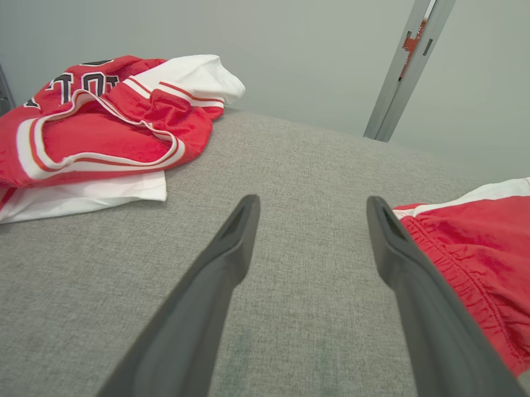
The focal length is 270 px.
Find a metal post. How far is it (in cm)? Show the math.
Location: (410, 66)
Endpoints: (392, 60), (421, 73)
Span in the image = √((421 − 392)² + (73 − 60)²) = 32 px
Physical span ≈ 7.7 cm
Distance = focal length × physical span ÷ span in the image = 270 × 7.7 ÷ 32 = 65.0 cm
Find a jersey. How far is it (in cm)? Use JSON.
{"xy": [89, 133], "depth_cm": 22.3}
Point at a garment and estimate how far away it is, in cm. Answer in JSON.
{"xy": [503, 265], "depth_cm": 17.3}
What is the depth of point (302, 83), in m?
0.653
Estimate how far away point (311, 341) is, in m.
0.158
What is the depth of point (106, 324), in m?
0.142
